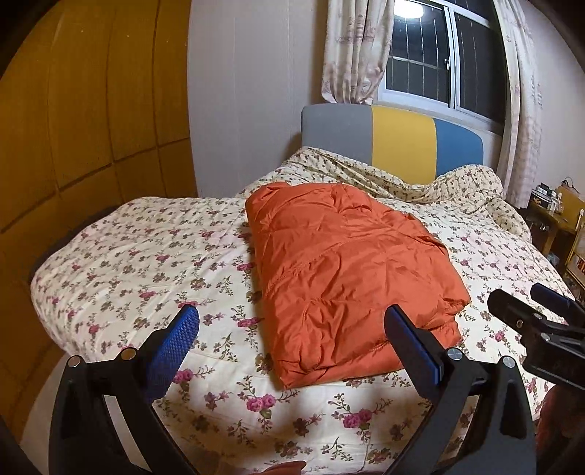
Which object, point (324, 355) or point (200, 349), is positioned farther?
point (200, 349)

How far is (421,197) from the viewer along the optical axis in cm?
101.1

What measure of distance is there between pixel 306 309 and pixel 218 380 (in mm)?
134

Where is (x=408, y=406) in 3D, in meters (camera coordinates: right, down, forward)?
(0.127, 0.177, 0.175)

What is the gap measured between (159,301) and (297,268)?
0.789 feet

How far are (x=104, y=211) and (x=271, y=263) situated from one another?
900 mm

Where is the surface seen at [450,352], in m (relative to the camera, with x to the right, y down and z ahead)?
(0.059, 0.040, 0.062)

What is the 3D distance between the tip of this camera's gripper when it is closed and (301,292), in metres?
0.102

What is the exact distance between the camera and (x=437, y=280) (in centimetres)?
24.2

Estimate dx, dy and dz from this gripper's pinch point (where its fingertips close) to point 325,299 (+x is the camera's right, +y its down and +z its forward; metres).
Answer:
(0.033, 0.020, 0.088)

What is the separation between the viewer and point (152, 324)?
271mm

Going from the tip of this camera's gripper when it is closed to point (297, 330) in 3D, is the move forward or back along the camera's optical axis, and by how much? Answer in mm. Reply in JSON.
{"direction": "forward", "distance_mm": 75}

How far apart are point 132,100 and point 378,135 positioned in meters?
1.468

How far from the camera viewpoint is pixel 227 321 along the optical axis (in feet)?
0.937

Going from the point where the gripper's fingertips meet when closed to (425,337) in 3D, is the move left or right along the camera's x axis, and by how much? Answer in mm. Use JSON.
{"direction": "right", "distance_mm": 55}

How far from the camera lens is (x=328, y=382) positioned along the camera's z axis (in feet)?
0.659

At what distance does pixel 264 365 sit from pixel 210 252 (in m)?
0.266

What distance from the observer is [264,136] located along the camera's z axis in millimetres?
1468

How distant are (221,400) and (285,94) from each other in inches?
63.61

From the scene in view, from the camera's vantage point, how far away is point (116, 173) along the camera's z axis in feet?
3.099

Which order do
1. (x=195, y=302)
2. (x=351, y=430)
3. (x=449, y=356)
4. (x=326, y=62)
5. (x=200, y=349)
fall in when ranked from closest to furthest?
1. (x=449, y=356)
2. (x=351, y=430)
3. (x=200, y=349)
4. (x=195, y=302)
5. (x=326, y=62)

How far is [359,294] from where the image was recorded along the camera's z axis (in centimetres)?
20.5

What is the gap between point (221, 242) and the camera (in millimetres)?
459

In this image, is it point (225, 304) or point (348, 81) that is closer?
point (225, 304)

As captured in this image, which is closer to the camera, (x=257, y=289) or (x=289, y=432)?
(x=289, y=432)

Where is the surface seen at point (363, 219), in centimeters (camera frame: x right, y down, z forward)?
(10.1, -3.7, 30.5)

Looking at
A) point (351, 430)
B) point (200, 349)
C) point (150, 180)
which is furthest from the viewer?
point (150, 180)
